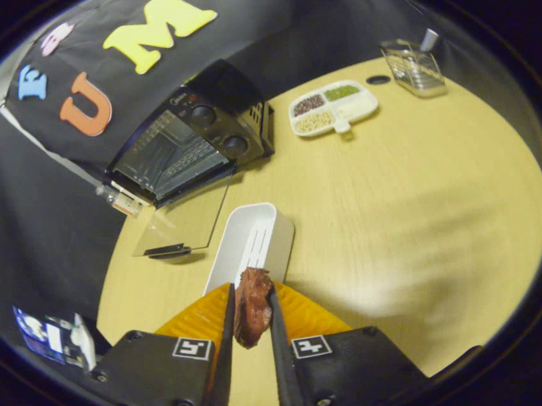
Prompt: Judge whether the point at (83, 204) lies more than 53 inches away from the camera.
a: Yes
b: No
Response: b

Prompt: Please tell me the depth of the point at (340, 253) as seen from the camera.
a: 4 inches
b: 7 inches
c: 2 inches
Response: b

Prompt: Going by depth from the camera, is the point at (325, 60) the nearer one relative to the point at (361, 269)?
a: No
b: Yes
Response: a

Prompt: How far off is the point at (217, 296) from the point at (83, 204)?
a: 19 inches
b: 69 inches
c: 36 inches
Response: c

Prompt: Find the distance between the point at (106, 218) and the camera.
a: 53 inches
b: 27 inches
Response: b

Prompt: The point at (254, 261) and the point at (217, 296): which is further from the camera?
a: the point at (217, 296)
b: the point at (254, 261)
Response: b

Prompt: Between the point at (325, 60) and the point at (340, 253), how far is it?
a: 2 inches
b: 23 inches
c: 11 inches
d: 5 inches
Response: b

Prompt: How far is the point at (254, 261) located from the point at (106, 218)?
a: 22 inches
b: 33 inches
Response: b

